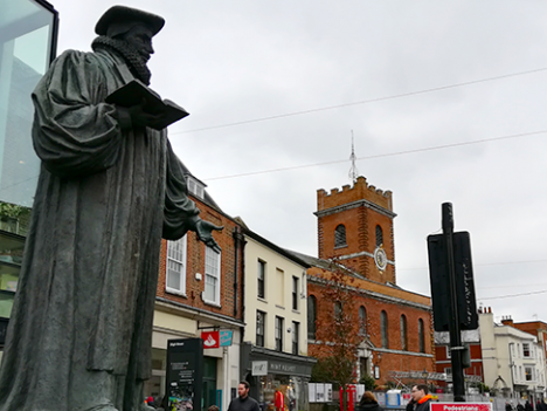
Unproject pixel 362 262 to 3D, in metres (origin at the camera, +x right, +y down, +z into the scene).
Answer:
(8.33, 5.33, 58.47)

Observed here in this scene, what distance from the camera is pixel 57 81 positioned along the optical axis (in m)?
2.93

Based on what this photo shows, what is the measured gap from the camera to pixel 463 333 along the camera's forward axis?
6368mm

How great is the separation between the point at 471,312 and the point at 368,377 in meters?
37.9

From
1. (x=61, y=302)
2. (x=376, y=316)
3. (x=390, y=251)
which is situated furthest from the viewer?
(x=390, y=251)

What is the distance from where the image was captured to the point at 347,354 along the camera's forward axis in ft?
112

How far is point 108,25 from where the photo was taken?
334cm

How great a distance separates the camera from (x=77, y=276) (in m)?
2.82

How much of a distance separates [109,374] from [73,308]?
325 millimetres

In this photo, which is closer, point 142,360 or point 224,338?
point 142,360

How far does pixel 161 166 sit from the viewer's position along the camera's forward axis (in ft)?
10.8

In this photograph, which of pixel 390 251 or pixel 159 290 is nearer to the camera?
pixel 159 290

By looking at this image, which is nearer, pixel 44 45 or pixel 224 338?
pixel 44 45

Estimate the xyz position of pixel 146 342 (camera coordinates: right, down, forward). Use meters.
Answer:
(-0.61, 0.66, 3.06)

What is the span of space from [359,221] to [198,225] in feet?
186

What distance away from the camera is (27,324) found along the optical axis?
2.83 metres

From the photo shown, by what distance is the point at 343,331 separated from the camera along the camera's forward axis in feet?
109

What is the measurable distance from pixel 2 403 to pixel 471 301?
16.1ft

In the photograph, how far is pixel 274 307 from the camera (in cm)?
2811

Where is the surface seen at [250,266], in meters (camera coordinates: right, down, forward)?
(-0.92, 2.47, 25.74)

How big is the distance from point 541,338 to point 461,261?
256 feet

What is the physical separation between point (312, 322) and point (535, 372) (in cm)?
4196

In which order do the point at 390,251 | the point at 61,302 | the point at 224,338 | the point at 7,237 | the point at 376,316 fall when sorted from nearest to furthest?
the point at 61,302 < the point at 7,237 < the point at 224,338 < the point at 376,316 < the point at 390,251
